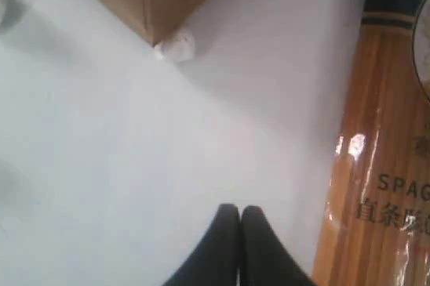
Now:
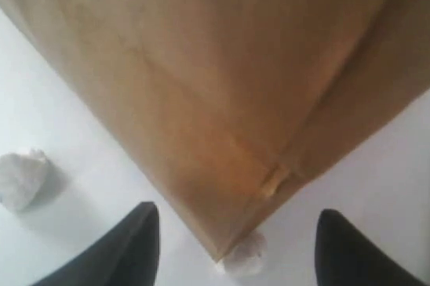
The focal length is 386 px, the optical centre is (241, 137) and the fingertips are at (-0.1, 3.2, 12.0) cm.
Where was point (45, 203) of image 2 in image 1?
[12, 22]
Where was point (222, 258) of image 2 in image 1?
[157, 44]
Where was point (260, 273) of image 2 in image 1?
[194, 58]
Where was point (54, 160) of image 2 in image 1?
out of view
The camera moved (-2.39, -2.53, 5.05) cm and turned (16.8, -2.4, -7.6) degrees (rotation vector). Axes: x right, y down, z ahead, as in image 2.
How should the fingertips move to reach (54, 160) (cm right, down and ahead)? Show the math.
Same point in image 1: out of view, so can't triangulate
Estimated depth ~ 14.7 cm
Right of the camera = (x - centre x) * depth / focal length = (54 - 241) * 14.7 / 386 = -7.1 cm
Down from the camera = (y - centre y) * depth / focal length = (160 - 137) * 14.7 / 386 = 0.9 cm
From the fingertips = (right, down, depth) - fingertips = (-7.1, 0.9, 14.7) - (-0.1, 3.2, 12.0) = (-7.0, -2.3, 2.7) cm
Between the fingers? no
